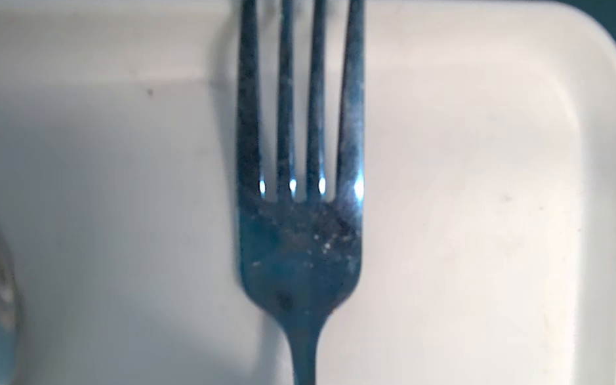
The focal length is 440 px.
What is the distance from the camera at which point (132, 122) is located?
2.96 inches

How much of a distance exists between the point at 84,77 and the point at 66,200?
0.75 inches

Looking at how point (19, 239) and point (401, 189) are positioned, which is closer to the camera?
point (19, 239)

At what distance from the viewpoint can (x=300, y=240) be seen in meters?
0.082

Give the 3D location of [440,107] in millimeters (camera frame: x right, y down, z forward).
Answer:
(29, -17, 98)

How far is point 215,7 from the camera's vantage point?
0.077 m

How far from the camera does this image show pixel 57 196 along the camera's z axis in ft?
0.236

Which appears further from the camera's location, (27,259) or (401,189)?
(401,189)

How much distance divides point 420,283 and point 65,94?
0.082 meters

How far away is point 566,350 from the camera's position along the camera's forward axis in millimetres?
129

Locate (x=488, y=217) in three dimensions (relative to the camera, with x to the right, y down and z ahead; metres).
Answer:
(0.045, 0.006, 0.109)

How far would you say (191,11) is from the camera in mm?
76

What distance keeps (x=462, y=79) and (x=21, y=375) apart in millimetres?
101

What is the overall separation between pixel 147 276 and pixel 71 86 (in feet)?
0.106

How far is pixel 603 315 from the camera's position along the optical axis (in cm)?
12.4

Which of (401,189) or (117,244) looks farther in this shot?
(401,189)

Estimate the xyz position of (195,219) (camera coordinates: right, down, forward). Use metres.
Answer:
(-0.021, 0.005, 0.081)

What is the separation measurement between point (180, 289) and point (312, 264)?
2.5 centimetres

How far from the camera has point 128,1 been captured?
0.236ft

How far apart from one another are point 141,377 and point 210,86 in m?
0.052

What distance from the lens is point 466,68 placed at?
9.9cm
